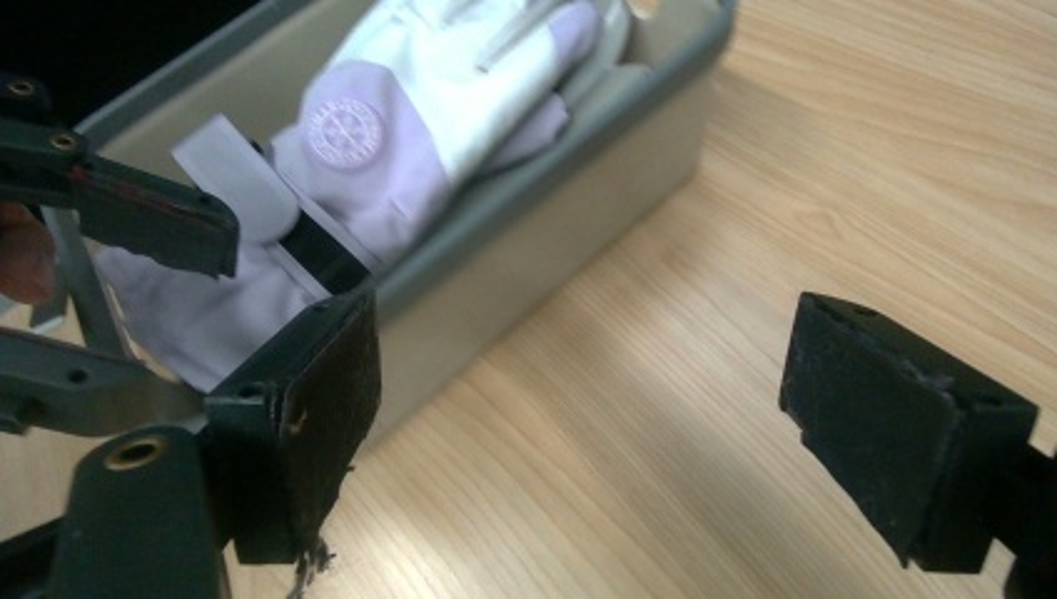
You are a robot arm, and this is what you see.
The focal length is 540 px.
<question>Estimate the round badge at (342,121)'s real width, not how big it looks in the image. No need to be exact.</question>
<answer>28 mm</answer>
